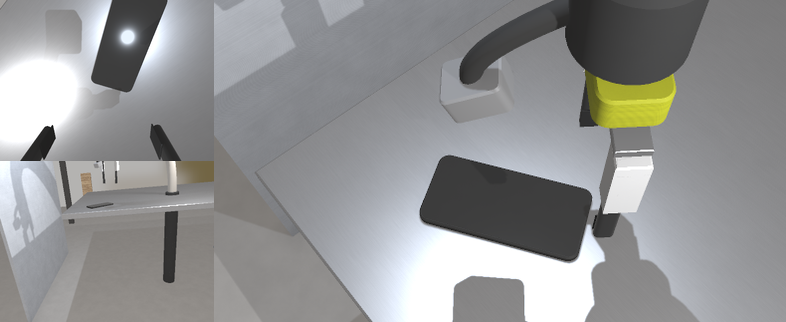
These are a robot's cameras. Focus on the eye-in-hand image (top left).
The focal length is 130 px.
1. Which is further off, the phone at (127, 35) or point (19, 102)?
Point (19, 102), by depth.
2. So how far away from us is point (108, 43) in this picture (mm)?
Depth: 195 millimeters.
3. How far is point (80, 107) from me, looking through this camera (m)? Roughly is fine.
I'd say 0.24 meters.
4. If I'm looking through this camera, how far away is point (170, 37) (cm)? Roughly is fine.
20 centimeters from the camera.
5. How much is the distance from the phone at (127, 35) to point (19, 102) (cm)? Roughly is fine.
I get 22 centimeters.
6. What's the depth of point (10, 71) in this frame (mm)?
Roughly 215 millimeters.
